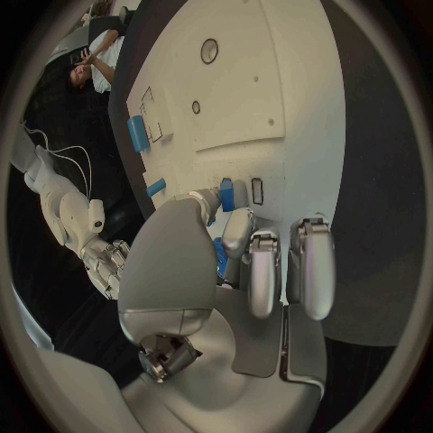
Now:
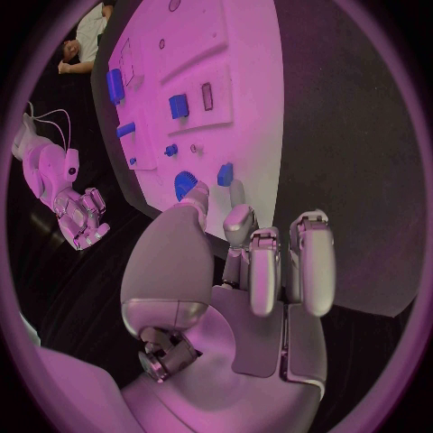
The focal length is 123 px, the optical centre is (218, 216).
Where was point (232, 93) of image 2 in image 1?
[284, 192]
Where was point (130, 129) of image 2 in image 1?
[160, 186]
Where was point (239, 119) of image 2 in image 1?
[288, 218]
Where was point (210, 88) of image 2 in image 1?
[261, 185]
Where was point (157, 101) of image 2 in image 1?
[192, 168]
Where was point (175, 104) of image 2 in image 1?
[222, 195]
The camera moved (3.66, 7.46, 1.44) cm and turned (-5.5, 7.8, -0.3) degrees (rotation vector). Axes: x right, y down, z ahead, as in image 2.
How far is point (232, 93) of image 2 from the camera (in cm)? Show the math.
Same point in image 1: (284, 192)
Lens distortion: too large to triangulate
Estimated depth ~ 10.5 cm
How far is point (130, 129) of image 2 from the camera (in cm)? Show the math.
Same point in image 1: (160, 186)
Lens distortion: too large to triangulate
Estimated depth ~ 18.7 cm
